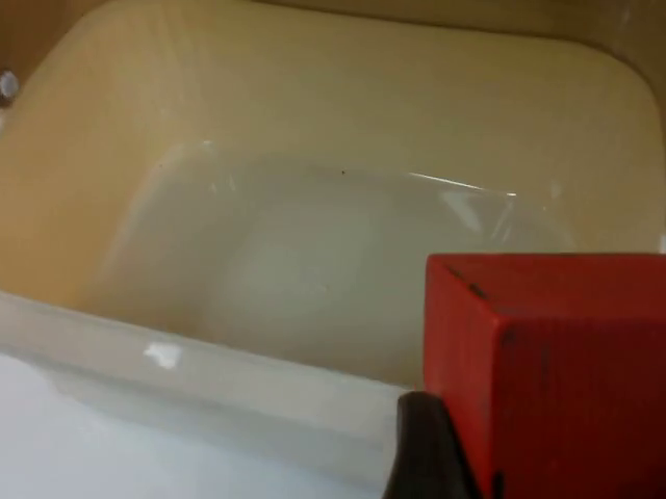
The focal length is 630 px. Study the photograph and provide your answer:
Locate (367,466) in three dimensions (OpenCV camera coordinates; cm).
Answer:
(1.7, 9.4, 29.9)

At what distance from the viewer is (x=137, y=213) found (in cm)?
44.8

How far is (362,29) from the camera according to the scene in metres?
0.379

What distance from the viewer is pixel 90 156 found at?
396mm

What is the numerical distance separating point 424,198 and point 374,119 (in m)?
0.067

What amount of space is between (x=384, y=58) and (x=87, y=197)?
8.01 inches

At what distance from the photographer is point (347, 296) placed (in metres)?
0.410

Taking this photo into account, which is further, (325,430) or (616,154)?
(616,154)

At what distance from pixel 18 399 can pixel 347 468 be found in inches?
7.92

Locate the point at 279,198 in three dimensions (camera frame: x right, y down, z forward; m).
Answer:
(-0.038, -0.050, 0.458)

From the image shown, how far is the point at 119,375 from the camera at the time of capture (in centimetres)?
23.5

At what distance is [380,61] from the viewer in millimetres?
393

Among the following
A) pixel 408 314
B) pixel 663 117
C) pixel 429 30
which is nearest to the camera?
pixel 663 117

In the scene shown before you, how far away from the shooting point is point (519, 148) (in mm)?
416

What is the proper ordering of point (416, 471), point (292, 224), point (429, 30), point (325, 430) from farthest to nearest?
point (292, 224) → point (429, 30) → point (325, 430) → point (416, 471)

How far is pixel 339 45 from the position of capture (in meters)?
0.392

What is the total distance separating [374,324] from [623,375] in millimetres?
313

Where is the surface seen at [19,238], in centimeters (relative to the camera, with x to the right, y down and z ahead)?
(-17.1, -1.6, 35.0)

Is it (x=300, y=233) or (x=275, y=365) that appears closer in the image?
(x=275, y=365)

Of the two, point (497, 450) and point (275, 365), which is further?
point (275, 365)

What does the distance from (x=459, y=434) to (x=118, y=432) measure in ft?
1.012

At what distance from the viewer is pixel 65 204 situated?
0.382 meters

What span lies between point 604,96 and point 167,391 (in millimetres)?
285
